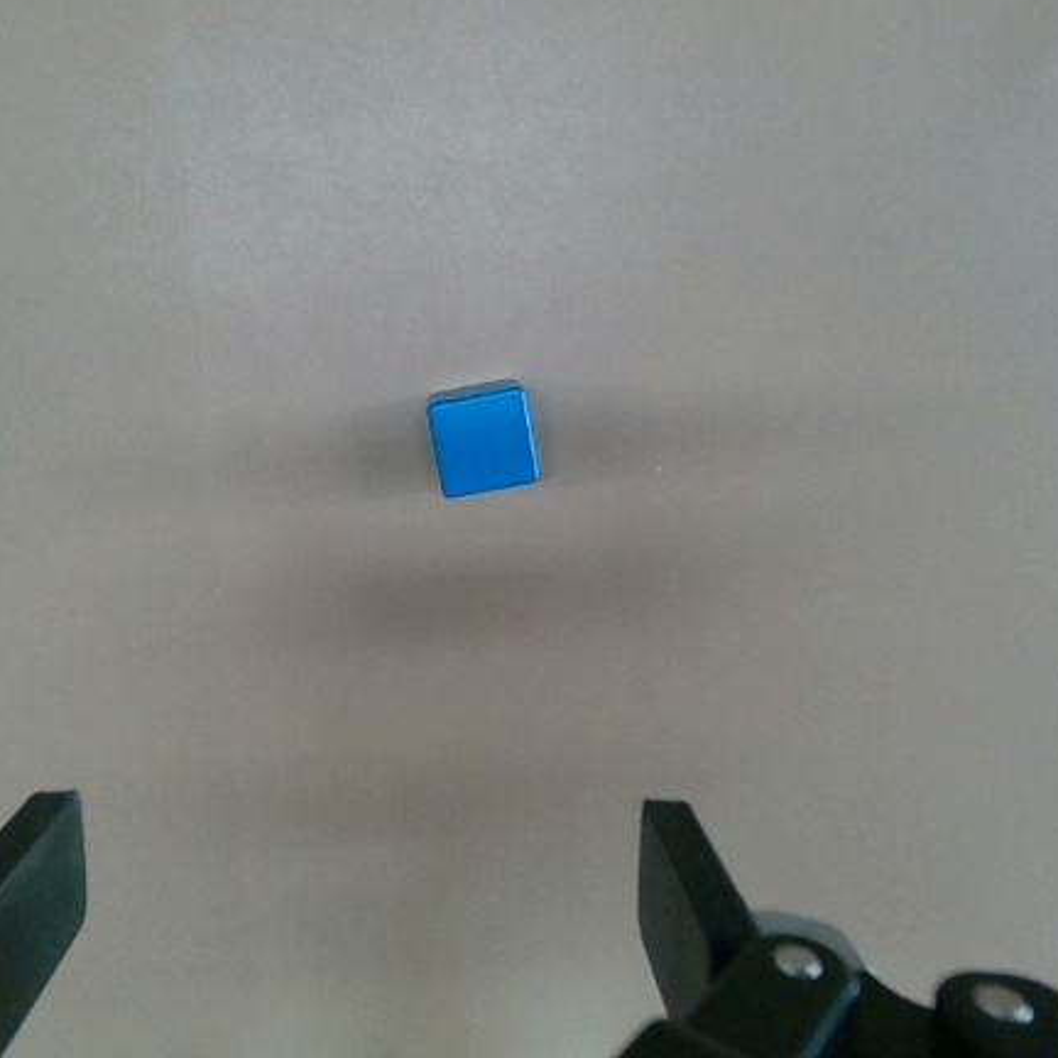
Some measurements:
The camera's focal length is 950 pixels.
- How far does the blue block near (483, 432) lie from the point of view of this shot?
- Looks like 47.5 centimeters.
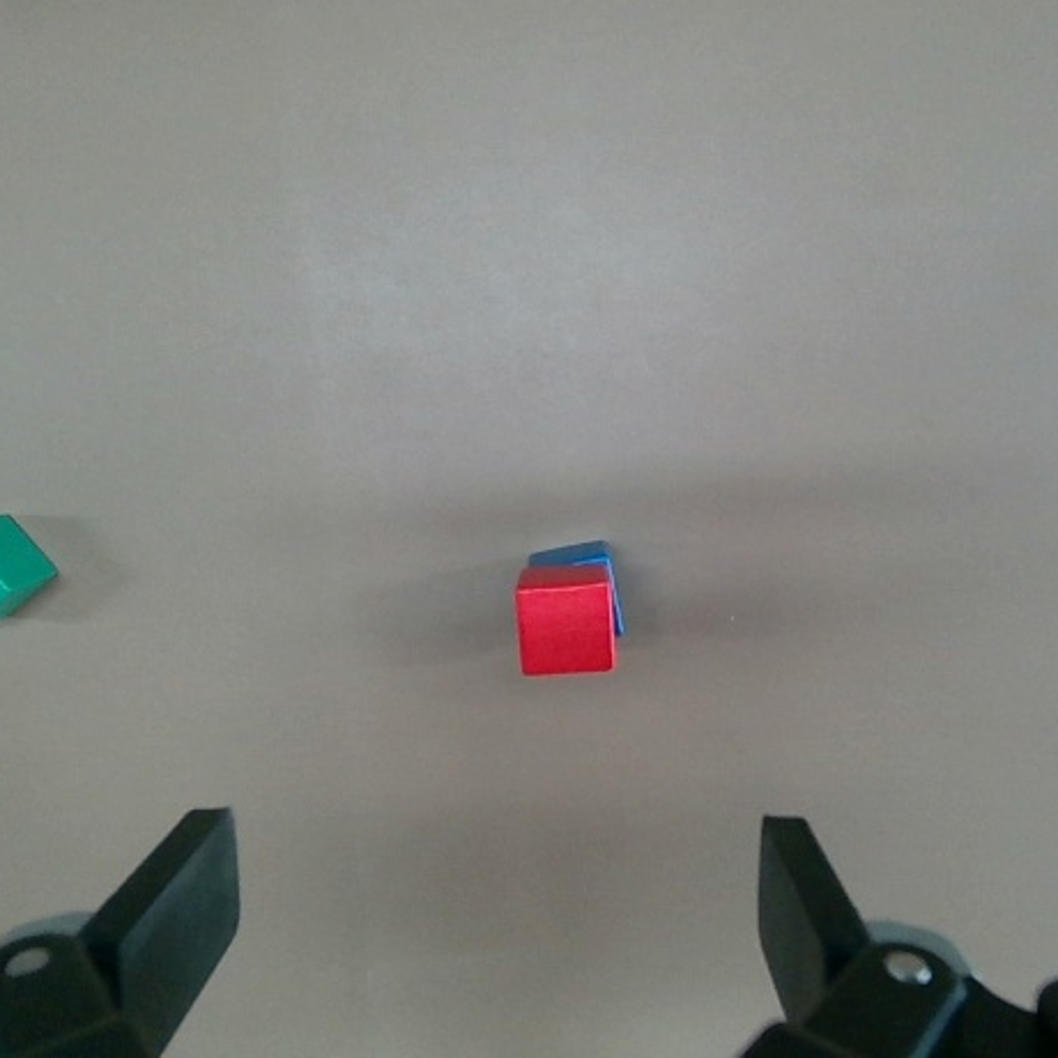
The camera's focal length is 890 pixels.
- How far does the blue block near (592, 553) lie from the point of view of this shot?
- Looks like 52.5 centimeters.
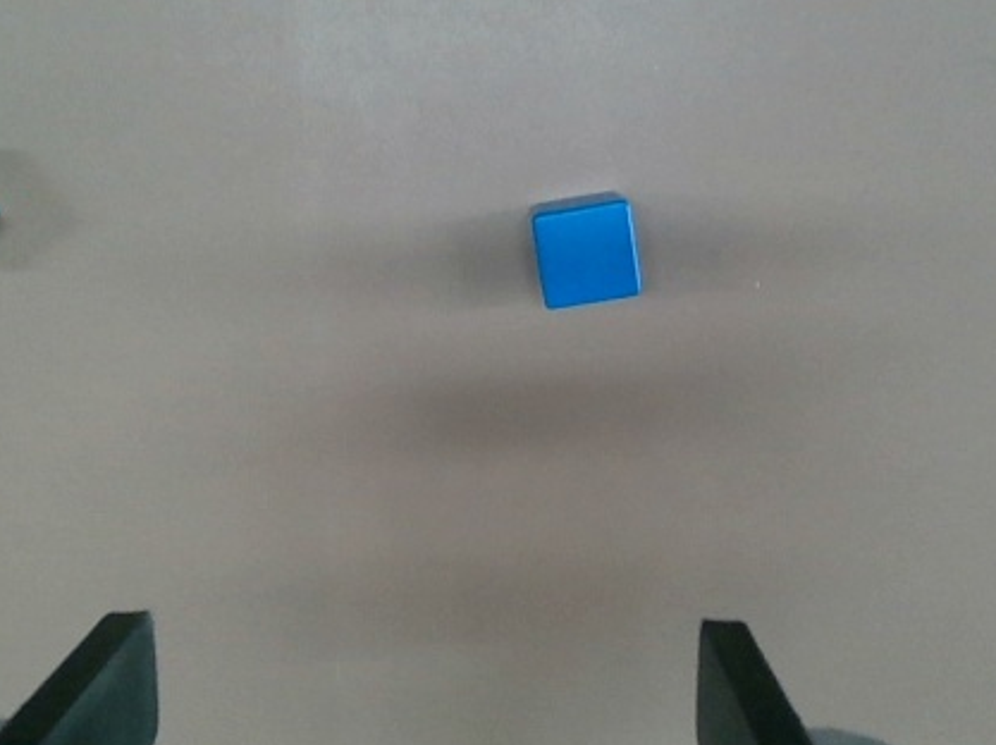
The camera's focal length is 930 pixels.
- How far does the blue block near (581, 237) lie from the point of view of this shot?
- Looks like 46.3 centimeters.
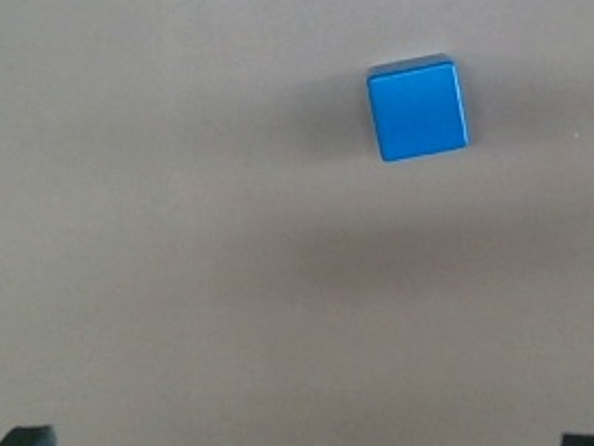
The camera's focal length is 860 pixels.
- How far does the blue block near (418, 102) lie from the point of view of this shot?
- Looks like 47.5 centimeters.
